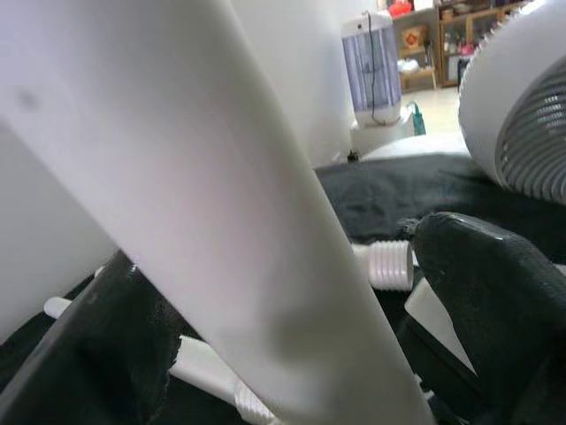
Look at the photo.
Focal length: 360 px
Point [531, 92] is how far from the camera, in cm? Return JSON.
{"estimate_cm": 37.2}
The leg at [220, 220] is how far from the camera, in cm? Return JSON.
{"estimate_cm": 5.8}
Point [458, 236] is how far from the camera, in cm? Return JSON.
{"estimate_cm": 7.9}
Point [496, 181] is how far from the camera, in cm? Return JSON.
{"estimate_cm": 49.9}
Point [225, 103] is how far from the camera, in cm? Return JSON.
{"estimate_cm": 6.0}
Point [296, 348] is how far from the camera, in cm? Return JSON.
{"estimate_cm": 6.7}
